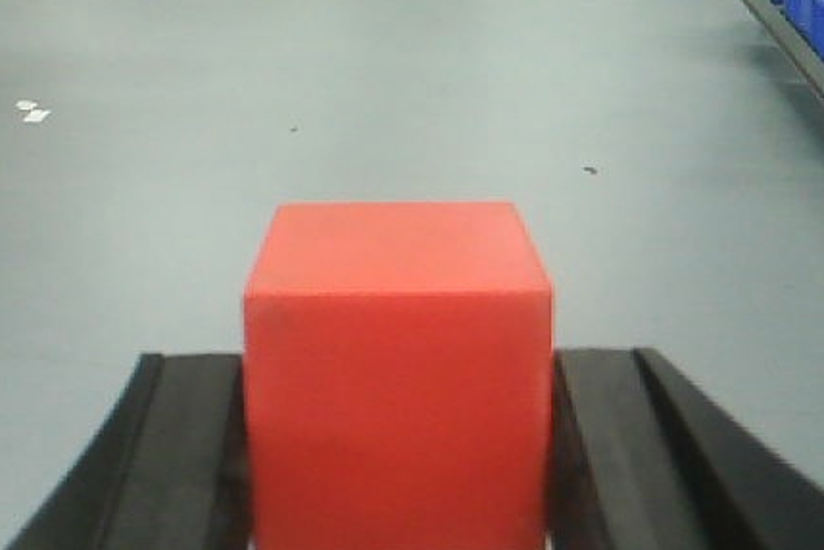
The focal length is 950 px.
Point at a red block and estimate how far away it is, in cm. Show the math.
Pixel: (398, 364)
Edge pixels: (244, 382), (550, 382)
Size in pixels = 550 − 244 = 306 px
Physical size ≈ 3.5 cm
Distance = focal length × physical size / size in pixels = 950 × 3.5 / 306 = 10.9 cm
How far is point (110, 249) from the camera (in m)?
1.88
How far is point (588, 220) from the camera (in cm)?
194.1
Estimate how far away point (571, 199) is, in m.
2.02
